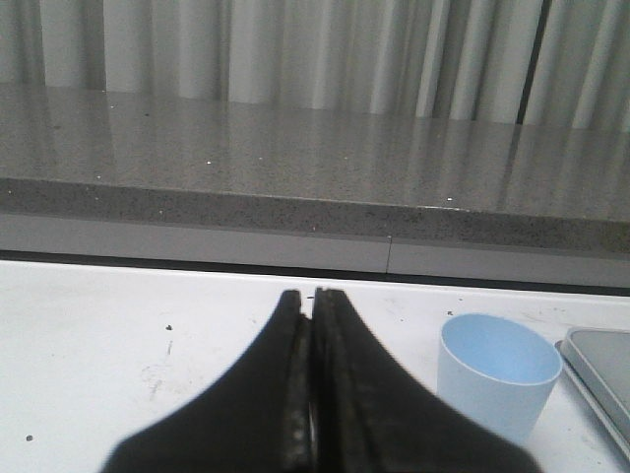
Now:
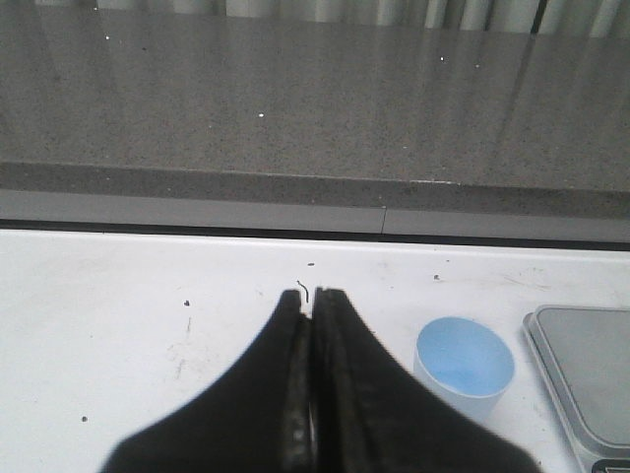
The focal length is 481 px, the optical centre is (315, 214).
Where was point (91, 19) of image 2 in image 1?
[97, 96]
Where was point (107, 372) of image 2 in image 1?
[66, 391]
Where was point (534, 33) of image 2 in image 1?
[519, 124]
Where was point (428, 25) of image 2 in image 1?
[419, 115]
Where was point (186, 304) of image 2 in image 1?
[168, 328]
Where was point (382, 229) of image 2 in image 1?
[387, 267]
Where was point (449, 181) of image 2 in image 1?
[457, 208]
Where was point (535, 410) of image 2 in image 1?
[584, 441]
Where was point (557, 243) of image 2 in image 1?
[575, 287]
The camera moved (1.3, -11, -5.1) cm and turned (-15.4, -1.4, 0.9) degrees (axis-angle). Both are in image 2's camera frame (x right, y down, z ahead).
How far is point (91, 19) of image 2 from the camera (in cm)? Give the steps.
In image 1: (97, 96)
Lens distortion: small
Without the rotation = (97, 96) rotated by (15.4, 1.4, -0.9) degrees = (85, -48)
Shift in y = -48 − 19 = -67 px
Pixels from centre = -48 − 214 = -262 px
Depth = (focal length × move down − pixels from centre × move ahead) ÷ shift = (481 × (-11) − (-262) × (-5.1)) ÷ (-67) = (-5291 − 1336.2) ÷ (-67) = -6627.2 ÷ (-67) = 98.9 cm
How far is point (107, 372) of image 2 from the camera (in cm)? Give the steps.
In image 1: (66, 391)
Lens distortion: small
Without the rotation = (66, 391) rotated by (15.4, 1.4, -0.9) degrees = (96, 257)
Shift in y = 257 − 372 = -115 px
Pixels from centre = 257 − 214 = 43 px
Depth = (focal length × move down − pixels from centre × move ahead) ÷ shift = (481 × (-11) − 43 × (-5.1)) ÷ (-115) = (-5291 − (-219.3)) ÷ (-115) = -5071.7 ÷ (-115) = 44.1 cm
